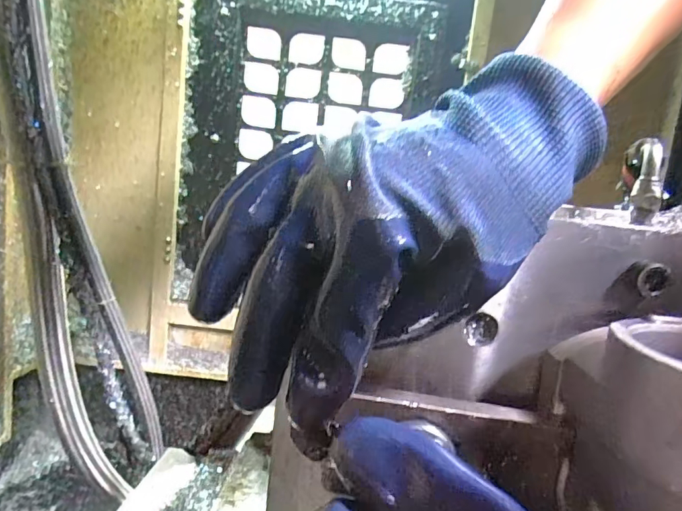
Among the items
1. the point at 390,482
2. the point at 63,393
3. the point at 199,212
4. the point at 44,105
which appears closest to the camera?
the point at 390,482

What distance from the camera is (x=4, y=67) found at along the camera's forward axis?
621 millimetres

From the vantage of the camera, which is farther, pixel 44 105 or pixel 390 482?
pixel 44 105

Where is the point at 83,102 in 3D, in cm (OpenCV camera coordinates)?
(-61.7, -36.9, 116.7)

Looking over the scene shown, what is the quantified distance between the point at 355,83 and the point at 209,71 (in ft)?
1.108

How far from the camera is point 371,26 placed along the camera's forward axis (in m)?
1.051

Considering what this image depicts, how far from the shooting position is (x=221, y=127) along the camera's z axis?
1.113 metres

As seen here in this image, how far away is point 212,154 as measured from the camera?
1118 millimetres

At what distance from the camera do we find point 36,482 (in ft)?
3.658

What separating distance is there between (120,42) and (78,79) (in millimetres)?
175

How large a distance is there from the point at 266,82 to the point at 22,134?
572 millimetres

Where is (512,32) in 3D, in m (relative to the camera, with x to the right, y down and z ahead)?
(0.379, -0.493, 0.998)

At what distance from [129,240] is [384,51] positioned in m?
0.764

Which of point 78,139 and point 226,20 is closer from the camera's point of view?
point 226,20

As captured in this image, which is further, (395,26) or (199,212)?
(199,212)

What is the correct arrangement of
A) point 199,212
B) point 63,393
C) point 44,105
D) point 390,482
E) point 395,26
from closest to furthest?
point 390,482
point 44,105
point 63,393
point 395,26
point 199,212

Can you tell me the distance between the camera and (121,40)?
1.069 m

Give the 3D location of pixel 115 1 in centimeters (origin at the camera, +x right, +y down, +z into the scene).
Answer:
(-51.8, -58.7, 111.3)

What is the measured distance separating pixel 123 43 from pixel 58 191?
56.1 centimetres

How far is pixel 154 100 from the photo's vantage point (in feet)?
3.577

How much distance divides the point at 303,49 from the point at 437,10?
0.312 m

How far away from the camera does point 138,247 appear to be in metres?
1.184

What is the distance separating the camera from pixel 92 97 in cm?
115.6
